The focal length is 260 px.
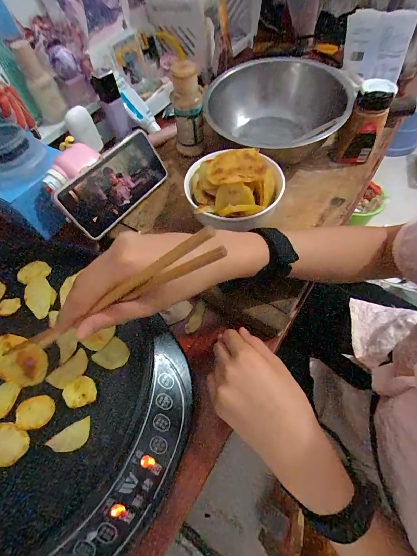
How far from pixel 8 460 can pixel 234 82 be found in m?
0.587

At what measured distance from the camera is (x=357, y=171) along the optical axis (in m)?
0.427

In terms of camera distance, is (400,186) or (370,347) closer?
(370,347)

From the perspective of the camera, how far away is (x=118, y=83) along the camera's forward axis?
0.516 m

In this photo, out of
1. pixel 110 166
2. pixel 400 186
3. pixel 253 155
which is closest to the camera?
pixel 253 155

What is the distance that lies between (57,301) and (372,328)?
0.538m

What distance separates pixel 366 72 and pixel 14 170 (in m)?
0.625

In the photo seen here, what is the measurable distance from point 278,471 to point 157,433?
111 mm

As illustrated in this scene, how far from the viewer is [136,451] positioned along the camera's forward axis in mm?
239

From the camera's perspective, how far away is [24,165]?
37.5 cm

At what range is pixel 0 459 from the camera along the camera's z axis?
248 millimetres

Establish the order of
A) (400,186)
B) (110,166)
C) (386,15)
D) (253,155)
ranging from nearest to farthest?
(253,155), (110,166), (386,15), (400,186)

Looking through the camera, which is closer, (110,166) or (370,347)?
(110,166)

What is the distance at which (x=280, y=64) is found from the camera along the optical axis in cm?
43.8

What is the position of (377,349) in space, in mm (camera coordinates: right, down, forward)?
(289, 123, 453)

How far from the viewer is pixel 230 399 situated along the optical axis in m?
0.232

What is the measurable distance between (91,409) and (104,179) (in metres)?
0.290

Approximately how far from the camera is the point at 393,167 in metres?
1.492

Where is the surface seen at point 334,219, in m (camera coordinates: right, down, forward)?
(0.181, -0.083, 0.380)

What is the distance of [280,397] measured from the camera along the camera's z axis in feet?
0.745

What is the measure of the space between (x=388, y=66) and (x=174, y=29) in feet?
1.427

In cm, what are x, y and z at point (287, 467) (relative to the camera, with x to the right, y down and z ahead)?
(6.3, 15.3, 21.3)

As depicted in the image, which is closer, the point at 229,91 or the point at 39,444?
the point at 39,444
